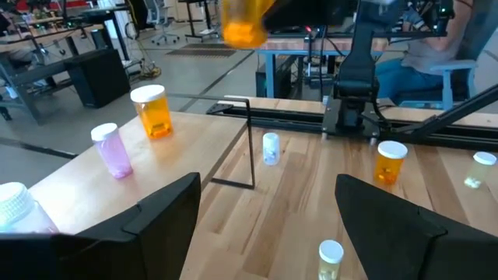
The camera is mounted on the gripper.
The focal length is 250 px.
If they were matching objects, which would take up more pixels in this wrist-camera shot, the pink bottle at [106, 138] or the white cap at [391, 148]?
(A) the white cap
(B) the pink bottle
B
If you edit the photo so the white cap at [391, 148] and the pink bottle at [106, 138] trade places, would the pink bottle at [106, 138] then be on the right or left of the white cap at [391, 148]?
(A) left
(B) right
B
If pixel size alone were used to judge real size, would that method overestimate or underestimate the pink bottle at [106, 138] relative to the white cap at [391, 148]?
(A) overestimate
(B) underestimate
A
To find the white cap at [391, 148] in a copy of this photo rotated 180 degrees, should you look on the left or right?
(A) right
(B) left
B
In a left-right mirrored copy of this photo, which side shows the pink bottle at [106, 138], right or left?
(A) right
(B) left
A
